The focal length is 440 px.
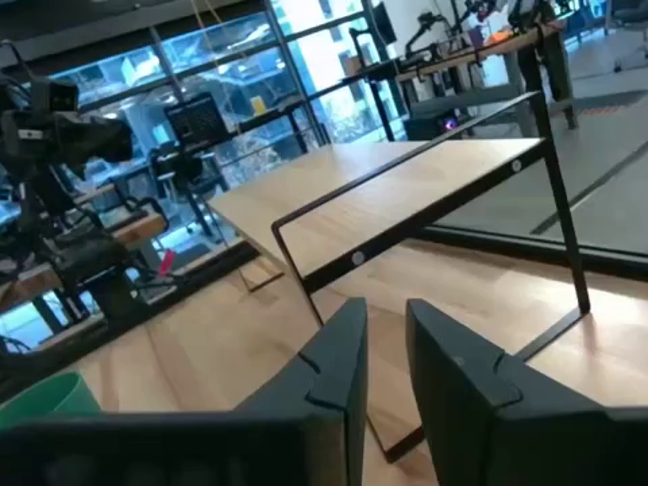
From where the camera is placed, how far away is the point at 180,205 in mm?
4053

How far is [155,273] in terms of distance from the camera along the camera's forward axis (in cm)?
80.1

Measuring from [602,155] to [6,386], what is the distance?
3081 millimetres

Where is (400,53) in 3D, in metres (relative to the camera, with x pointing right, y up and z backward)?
(0.682, 1.686, -3.846)

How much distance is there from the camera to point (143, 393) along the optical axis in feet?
1.667

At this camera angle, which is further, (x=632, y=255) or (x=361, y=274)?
(x=361, y=274)

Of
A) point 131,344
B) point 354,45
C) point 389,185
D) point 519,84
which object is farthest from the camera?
point 354,45

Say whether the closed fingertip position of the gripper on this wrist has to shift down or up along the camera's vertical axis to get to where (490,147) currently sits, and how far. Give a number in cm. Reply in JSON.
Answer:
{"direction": "up", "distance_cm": 8.9}

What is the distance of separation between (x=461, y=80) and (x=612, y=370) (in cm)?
382.8

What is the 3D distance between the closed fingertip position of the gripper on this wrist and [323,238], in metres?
0.186

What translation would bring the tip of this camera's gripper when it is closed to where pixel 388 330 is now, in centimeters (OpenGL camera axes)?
(4.6, -6.8, -32.4)

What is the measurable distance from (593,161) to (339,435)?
3.130 meters

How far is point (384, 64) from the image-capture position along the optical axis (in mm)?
3785

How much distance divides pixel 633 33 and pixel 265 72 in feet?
12.625

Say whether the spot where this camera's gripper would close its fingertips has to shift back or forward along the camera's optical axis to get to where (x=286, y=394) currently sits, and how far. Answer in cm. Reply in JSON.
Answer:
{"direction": "back", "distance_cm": 4.7}

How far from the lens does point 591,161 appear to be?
263.3 centimetres

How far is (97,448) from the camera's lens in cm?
3.5

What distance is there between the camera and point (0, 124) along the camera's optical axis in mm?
578

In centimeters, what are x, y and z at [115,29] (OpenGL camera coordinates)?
(-172.5, 177.8, -373.8)

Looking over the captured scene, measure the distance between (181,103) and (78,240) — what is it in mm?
3490

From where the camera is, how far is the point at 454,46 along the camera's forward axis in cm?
350.3

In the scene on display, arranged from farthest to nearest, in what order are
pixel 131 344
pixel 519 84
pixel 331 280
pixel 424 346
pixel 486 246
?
pixel 519 84, pixel 131 344, pixel 486 246, pixel 331 280, pixel 424 346

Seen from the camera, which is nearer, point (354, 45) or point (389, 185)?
point (389, 185)

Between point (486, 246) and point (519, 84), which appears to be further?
point (519, 84)

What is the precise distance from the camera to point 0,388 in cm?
65.0

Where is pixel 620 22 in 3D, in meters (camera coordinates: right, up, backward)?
(2.909, 2.168, -4.060)

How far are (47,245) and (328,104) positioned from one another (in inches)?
143.55
